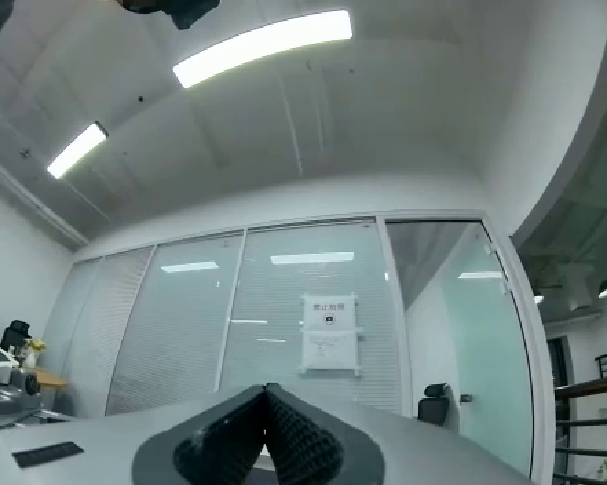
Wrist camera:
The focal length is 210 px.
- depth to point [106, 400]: 0.917 m.
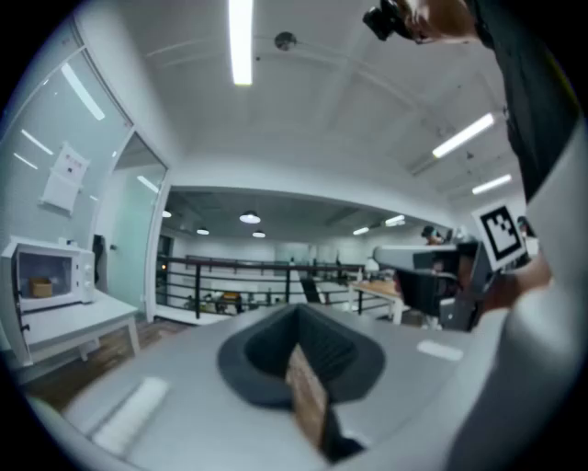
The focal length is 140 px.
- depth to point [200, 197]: 4.618 m.
